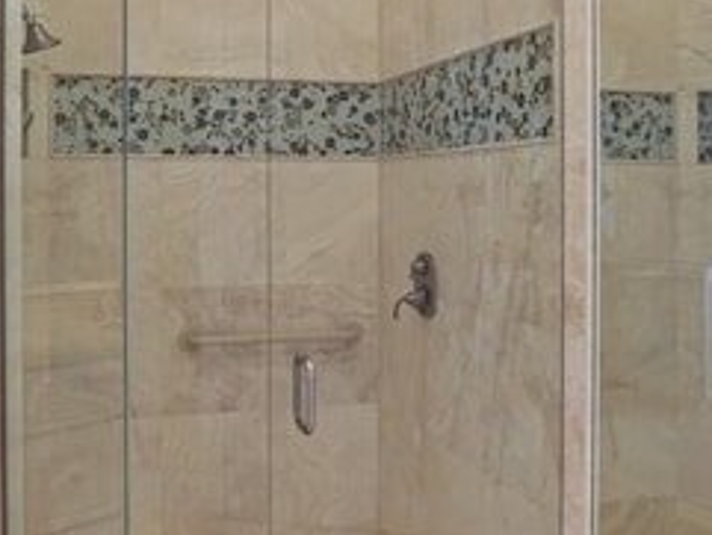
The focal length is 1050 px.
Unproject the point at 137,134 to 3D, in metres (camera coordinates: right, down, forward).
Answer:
(-0.48, -0.29, 2.26)

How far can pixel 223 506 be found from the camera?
2.50 m

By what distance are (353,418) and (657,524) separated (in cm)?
88

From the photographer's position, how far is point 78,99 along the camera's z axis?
2247 millimetres

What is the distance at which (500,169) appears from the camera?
244cm

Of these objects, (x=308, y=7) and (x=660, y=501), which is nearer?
(x=660, y=501)

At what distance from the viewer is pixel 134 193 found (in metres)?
2.26

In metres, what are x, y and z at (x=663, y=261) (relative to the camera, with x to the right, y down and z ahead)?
(0.57, -0.02, 2.00)

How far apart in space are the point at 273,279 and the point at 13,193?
0.65 meters

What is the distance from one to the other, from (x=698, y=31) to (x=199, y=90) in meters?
1.12

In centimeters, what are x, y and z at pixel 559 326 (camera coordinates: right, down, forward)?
(43, 12, 229)

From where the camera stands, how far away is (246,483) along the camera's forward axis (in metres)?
2.52

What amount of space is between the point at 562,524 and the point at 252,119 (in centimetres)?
116

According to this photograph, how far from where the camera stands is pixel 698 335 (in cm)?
192

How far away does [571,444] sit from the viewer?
2.25 metres

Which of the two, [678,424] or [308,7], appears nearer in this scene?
[678,424]

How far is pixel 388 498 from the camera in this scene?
8.96ft

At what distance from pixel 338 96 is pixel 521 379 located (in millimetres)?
832

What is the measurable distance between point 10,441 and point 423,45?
1.41 m

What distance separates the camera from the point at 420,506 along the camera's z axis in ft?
9.02
